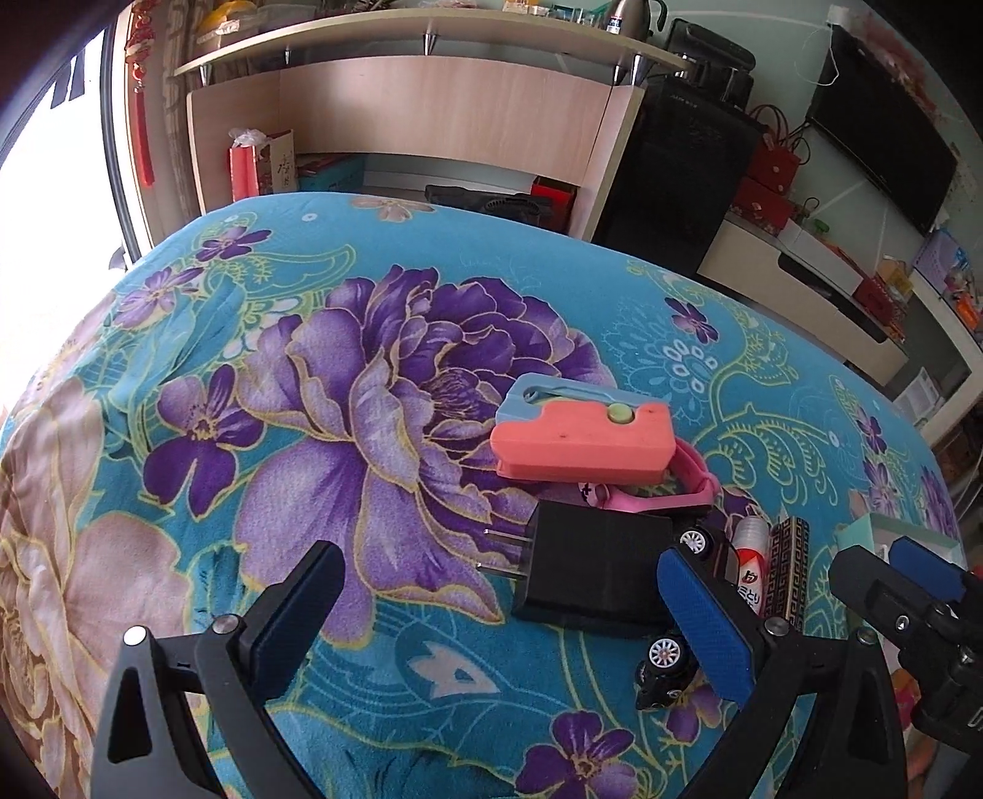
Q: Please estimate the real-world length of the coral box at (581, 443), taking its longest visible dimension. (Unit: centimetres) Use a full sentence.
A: The estimated length of the coral box at (581, 443) is 6.9 cm.
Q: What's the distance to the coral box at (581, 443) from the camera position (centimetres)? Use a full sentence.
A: In this image, the depth of the coral box at (581, 443) is roughly 13.3 cm.
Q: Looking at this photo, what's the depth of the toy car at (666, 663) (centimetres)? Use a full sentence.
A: The toy car at (666, 663) has a depth from the camera of 9.0 cm.
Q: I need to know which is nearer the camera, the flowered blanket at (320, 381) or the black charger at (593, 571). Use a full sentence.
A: Out of the flowered blanket at (320, 381) and the black charger at (593, 571), closest to the camera is the black charger.
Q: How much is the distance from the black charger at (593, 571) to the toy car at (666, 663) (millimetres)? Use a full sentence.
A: distance from the black charger at (593, 571) to the toy car at (666, 663) is roughly 39 mm
